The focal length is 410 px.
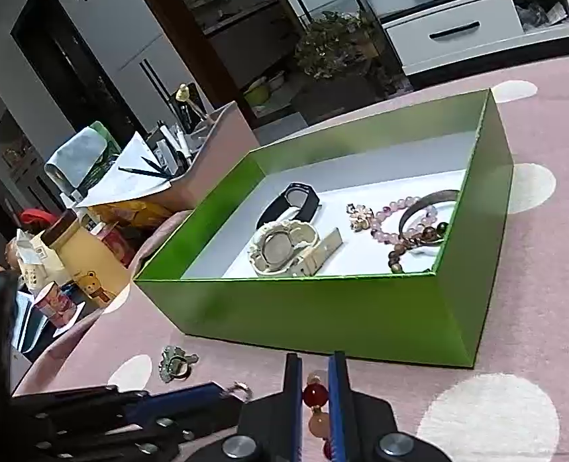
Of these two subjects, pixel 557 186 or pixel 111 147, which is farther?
pixel 111 147

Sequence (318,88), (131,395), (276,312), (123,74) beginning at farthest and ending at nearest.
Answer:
1. (123,74)
2. (318,88)
3. (276,312)
4. (131,395)

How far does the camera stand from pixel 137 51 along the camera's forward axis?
2.753 meters

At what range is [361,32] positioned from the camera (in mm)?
1889

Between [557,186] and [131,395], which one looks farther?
[557,186]

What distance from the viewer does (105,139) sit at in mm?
806

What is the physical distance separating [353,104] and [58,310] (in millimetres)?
1597

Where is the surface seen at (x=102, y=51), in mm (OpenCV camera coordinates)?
(-1473, -1449, 2862)

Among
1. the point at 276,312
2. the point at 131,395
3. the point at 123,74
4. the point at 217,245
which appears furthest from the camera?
the point at 123,74

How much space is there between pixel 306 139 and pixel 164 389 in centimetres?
27.4

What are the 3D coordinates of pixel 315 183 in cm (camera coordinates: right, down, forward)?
(3.4, -5.2, 45.0)

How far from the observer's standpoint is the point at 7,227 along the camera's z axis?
4.124 m

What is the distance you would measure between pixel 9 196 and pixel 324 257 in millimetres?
4739

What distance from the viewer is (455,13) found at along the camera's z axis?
1489 millimetres

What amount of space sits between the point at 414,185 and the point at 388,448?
0.325 m

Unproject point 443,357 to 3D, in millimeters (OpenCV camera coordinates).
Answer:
(84, 67, 202)

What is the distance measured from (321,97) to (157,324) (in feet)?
5.428

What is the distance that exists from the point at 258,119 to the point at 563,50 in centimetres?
218.8

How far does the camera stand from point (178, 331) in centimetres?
39.3

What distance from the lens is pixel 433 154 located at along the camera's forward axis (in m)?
0.351

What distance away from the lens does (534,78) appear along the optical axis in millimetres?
421

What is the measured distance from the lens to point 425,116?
33.0 cm

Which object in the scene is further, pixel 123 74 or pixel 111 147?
pixel 123 74
